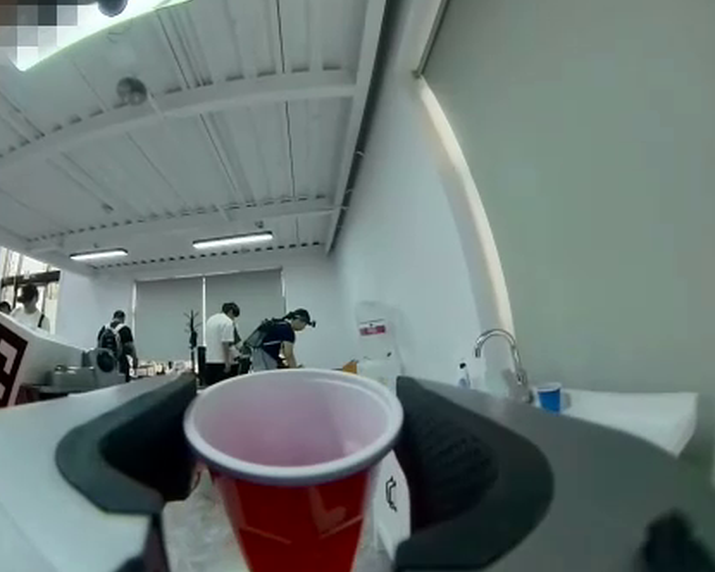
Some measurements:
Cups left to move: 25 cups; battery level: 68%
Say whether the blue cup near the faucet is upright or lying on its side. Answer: Upright
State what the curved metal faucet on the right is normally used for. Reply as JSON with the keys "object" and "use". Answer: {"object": "faucet", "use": "dispensing water"}
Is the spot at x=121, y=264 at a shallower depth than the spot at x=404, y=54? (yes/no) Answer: No
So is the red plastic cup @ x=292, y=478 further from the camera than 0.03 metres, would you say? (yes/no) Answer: Yes
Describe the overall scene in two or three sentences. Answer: A dark gripper is in the foreground of a bright room with white walls and a white beamed ceiling fitted with strip lights, and a cup sits between its jaws. To the right are a curved metal faucet and a white counter or basin edge. Several people stand in the background, some of them wearing backpacks.
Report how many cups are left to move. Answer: 25 cups
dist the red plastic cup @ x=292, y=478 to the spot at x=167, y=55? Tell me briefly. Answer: approx 2.08 metres
